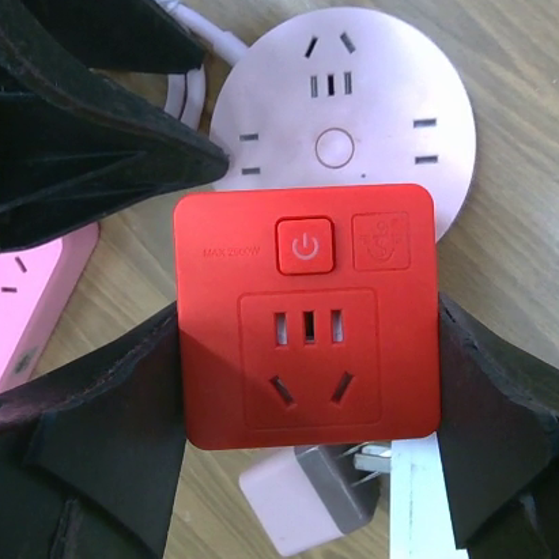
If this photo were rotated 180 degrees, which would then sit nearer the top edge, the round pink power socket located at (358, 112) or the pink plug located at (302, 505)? the pink plug
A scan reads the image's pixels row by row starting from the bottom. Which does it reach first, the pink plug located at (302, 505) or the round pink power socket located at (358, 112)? the pink plug
